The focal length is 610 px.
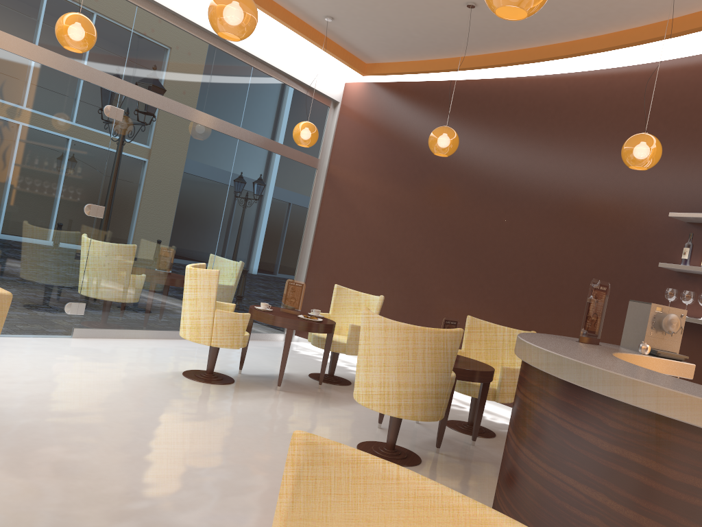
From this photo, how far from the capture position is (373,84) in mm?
8427

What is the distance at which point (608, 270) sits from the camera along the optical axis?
19.6ft

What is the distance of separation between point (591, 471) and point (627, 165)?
3.19m

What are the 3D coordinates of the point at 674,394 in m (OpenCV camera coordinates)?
(1.15, 0.46, 2.16)

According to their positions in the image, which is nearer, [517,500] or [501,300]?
[517,500]

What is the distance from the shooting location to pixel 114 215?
6278mm

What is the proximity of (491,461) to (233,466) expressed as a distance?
218 cm

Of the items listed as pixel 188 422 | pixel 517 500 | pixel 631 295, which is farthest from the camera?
pixel 631 295

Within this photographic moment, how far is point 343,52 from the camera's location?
312 inches

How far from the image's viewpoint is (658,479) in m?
2.21

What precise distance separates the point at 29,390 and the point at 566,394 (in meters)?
3.54

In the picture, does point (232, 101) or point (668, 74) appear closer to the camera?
point (668, 74)

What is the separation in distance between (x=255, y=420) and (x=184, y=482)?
1.36m

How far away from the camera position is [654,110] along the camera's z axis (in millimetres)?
5852

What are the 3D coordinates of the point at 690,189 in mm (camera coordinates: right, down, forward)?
(3031, -665, 5435)

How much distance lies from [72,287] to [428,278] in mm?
4027

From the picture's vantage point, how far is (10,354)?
5.05 m

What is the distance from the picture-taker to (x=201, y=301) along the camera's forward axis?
5268 millimetres

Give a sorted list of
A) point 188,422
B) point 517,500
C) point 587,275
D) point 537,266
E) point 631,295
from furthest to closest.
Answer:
point 537,266, point 587,275, point 631,295, point 188,422, point 517,500

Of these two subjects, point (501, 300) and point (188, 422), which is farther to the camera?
point (501, 300)

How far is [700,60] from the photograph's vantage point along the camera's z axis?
5.55 metres

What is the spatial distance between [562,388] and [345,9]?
528 cm

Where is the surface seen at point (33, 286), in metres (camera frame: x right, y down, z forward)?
(-2.99, 0.22, 5.73)
